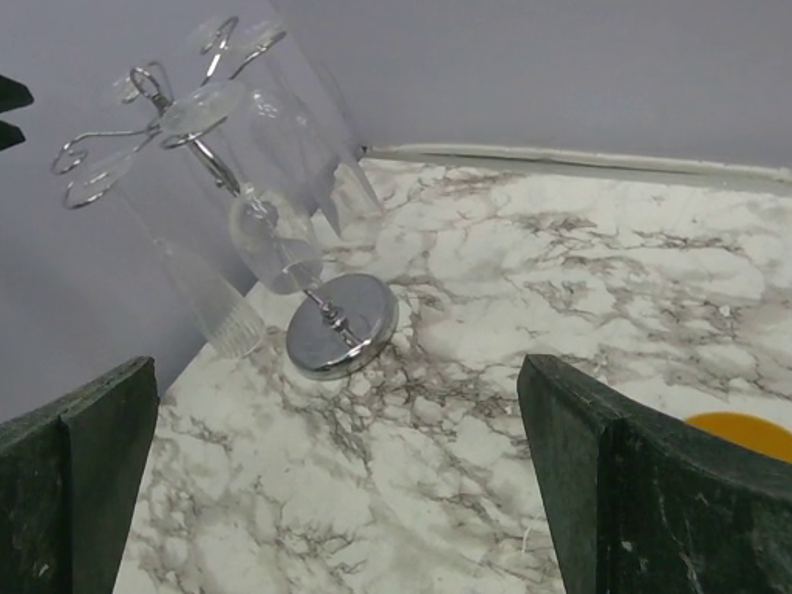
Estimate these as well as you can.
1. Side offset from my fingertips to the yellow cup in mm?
Right: 198 millimeters.
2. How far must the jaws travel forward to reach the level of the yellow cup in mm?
About 50 millimeters.
